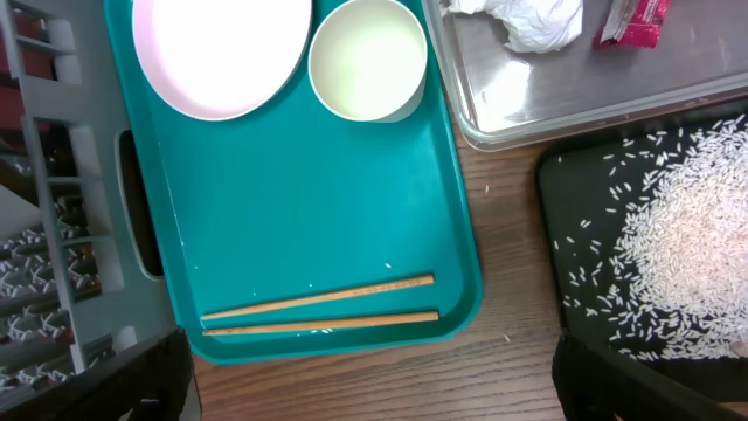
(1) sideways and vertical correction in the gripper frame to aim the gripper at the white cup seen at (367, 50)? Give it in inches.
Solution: 0.1 inches left, 2.5 inches up
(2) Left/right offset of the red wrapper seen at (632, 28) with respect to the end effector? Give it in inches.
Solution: 6.2 inches right
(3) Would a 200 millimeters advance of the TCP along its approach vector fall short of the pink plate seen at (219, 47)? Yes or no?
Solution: yes
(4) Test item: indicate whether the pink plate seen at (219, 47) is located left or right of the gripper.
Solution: left
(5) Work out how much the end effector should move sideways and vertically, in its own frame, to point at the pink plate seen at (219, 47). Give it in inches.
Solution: 5.7 inches left, 2.4 inches up
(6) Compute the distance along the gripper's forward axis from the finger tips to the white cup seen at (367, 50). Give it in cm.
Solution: 19.0 centimeters
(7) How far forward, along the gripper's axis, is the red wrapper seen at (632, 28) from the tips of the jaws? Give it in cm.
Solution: 18.3 centimeters
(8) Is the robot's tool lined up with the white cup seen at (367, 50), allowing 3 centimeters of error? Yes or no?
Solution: no
